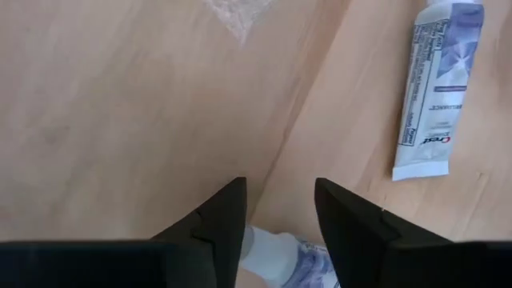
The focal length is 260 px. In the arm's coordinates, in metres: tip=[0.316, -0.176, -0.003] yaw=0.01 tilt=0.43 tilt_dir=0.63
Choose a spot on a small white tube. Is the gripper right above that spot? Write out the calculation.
Small white tube: at (276, 256)
Going straight down, the gripper lands at: (279, 190)
Error right in the image ≈ -0.007 m
Error up in the image ≈ -0.022 m
Image right, in the arm's axes = (cos(yaw), sin(yaw)) = (cos(0.01), sin(0.01)) = (1.000, 0.010)
Image up, in the arm's axes = (-sin(yaw), cos(yaw)) = (-0.010, 1.000)
Move = error right × image right + error up × image up = -0.007 × (1.000, 0.010) + (-0.022) × (-0.010, 1.000) = (-0.007, -0.022) m
New position = tip + move = (0.316, -0.176) + (-0.007, -0.022) = (0.309, -0.198) m
Length of the move = √((-0.007)² + (-0.022)²) = 0.023 m
Lined up (within 0.02 m)? 0.023 ≥ 0.02, so no
